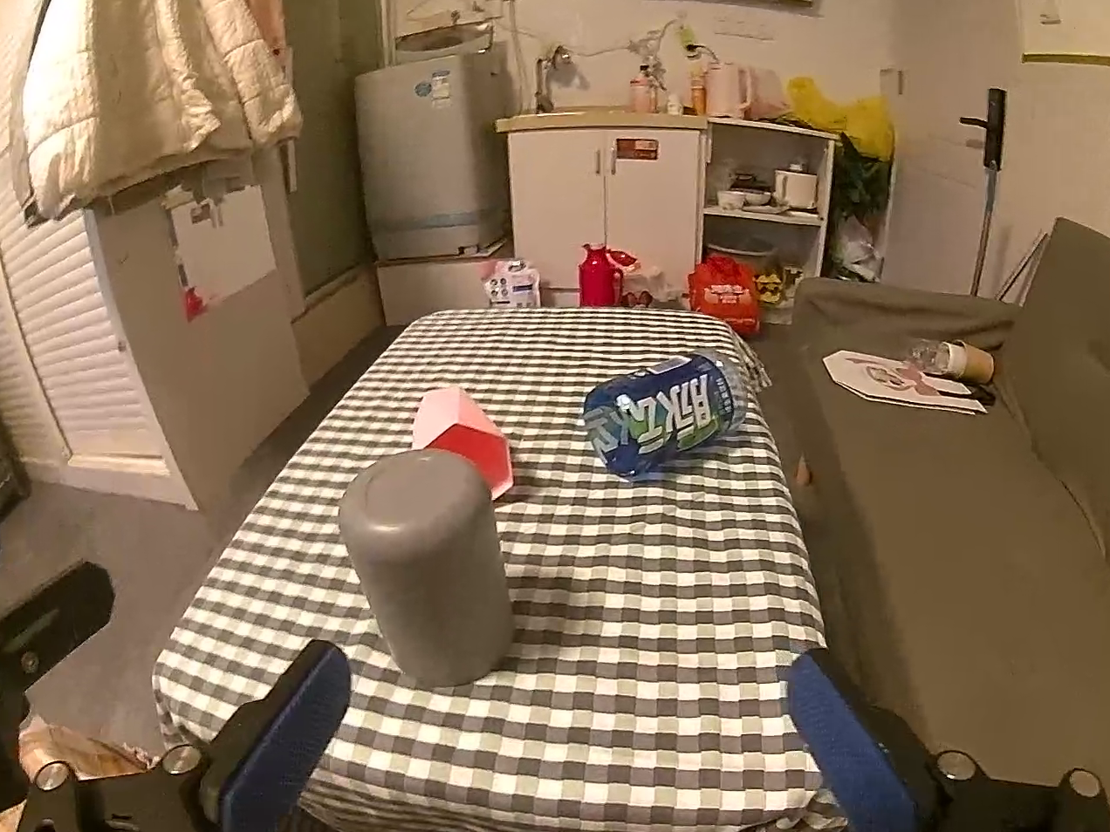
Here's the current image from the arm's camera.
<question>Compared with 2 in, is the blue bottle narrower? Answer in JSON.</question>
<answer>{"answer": false}</answer>
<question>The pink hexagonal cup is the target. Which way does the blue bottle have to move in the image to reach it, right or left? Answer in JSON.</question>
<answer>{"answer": "left"}</answer>
